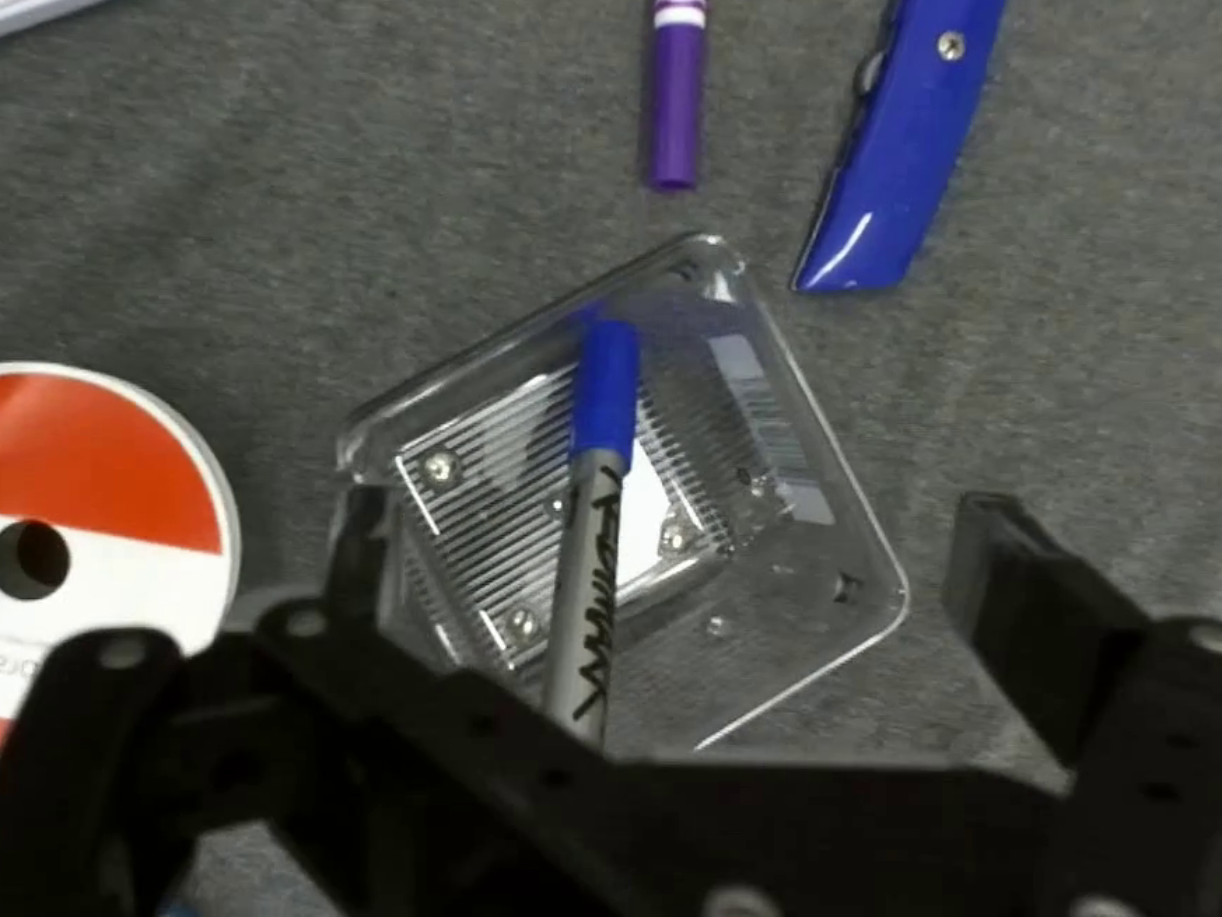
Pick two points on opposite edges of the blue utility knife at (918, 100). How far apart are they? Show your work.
Real size ≈ 3.2 cm
Edge pixels: (870, 83), (972, 119)
Size in the image = √((972 − 870)² + (119 − 83)²) = 108 px
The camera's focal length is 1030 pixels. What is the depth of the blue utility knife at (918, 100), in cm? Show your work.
Depth = focal length × real size / size in the image = 1030 × 3.2 / 108 = 30.5 cm
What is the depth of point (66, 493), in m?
0.254
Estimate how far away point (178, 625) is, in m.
0.255
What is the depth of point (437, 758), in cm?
8.6
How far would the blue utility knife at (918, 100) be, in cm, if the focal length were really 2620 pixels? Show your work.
Depth = focal length × real size / size in the image = 2620 × 3.2 / 108 = 77.6 cm
